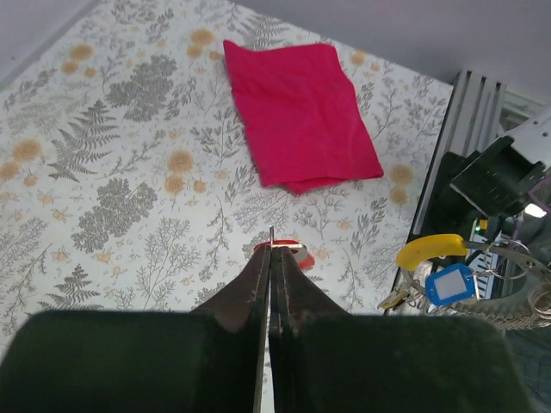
Could you figure out which of the spot at pixel (451, 247) and the spot at pixel (464, 166) is farther away?
(1) the spot at pixel (451, 247)
(2) the spot at pixel (464, 166)
Answer: 2
Could you figure out which of the spot at pixel (350, 117) and the spot at pixel (372, 23) is farther away?
(1) the spot at pixel (350, 117)
(2) the spot at pixel (372, 23)
Answer: 2
Could you figure out which of the spot at pixel (26, 20) and the spot at pixel (244, 211) is farther away?
(1) the spot at pixel (244, 211)
(2) the spot at pixel (26, 20)
Answer: 2
i need the depth for the spot at pixel (77, 169)
(1) 237mm
(2) 508mm
Answer: 2
Judging from the image, how far is the spot at pixel (372, 23) from the spot at pixel (26, 20)?
(1) 629mm
(2) 138mm
(3) 295mm
(4) 1344mm
Answer: 1
